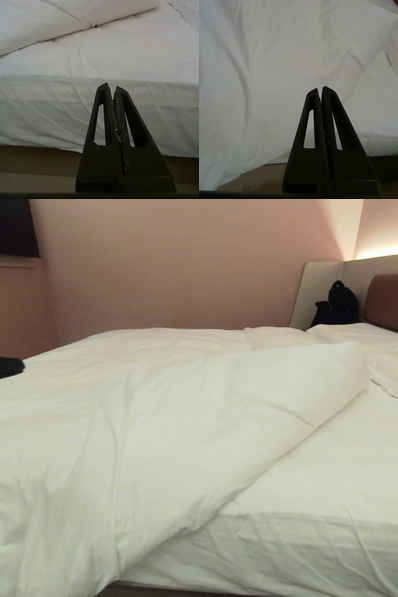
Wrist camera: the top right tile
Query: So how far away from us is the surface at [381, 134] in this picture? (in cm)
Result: around 67.5cm
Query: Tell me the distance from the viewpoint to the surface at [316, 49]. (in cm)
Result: around 49.2cm
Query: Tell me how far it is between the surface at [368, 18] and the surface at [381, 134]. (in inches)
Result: around 17.4in
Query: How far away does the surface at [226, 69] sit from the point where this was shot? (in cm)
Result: around 40.6cm
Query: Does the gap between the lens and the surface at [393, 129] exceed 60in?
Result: no
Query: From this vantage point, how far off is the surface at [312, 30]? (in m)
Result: around 0.520m
